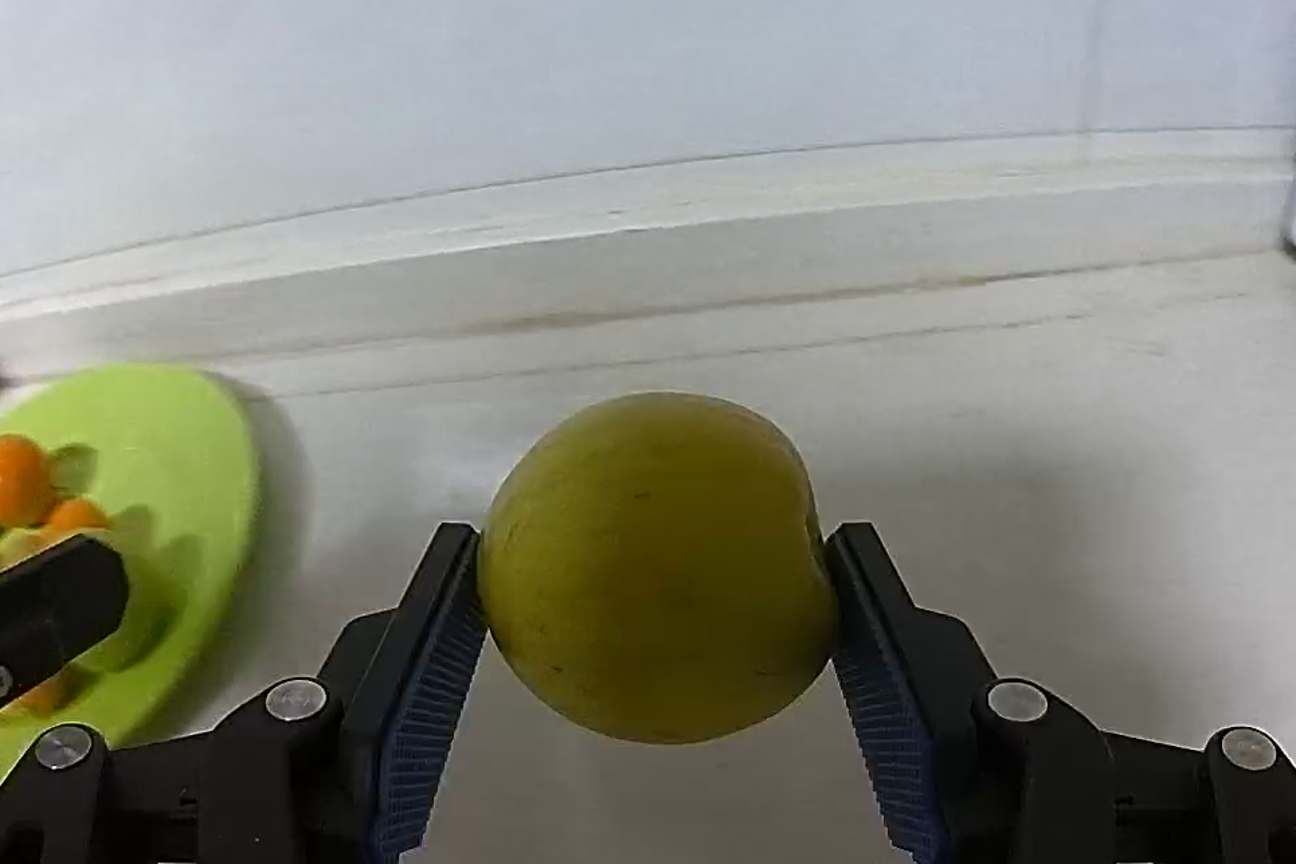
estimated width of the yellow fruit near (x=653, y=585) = 4.6cm
